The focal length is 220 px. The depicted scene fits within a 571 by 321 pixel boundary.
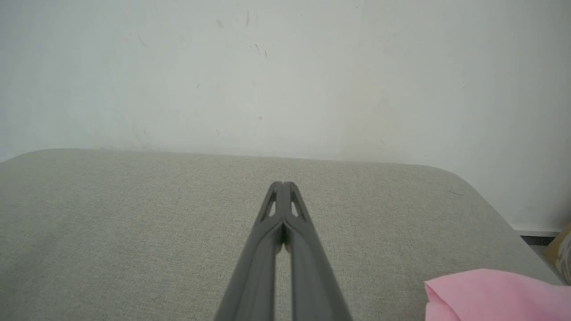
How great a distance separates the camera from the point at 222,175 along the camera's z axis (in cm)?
39.9

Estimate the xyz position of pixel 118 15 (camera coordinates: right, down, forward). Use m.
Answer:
(-0.400, -0.381, 0.493)

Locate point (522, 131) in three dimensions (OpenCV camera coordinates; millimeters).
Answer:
(559, -108, 501)

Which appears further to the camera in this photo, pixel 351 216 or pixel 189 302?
pixel 351 216

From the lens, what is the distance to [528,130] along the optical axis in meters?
0.498

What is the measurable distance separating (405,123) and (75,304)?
64.9 cm

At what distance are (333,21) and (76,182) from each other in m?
0.587

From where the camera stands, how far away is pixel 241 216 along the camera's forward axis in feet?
0.999

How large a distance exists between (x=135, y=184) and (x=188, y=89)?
1.006 ft

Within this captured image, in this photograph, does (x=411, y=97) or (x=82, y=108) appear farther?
(x=82, y=108)

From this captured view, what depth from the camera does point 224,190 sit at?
1.166 ft

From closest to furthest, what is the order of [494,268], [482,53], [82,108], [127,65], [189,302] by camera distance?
[189,302] → [494,268] → [482,53] → [127,65] → [82,108]

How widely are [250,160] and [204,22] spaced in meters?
0.327

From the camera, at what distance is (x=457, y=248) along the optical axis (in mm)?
276

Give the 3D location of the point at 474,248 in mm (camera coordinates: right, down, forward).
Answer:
(241, 93, 277)

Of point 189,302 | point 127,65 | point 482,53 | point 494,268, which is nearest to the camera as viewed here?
point 189,302

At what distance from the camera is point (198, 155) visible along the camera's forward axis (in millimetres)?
492

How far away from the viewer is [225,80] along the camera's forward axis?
53.8 centimetres

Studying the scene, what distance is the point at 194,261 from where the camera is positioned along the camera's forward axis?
0.246 metres

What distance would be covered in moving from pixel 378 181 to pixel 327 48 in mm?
308

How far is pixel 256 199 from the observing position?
33.7cm

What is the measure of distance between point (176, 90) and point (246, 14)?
10.11 inches

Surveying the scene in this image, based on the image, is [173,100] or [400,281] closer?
[400,281]
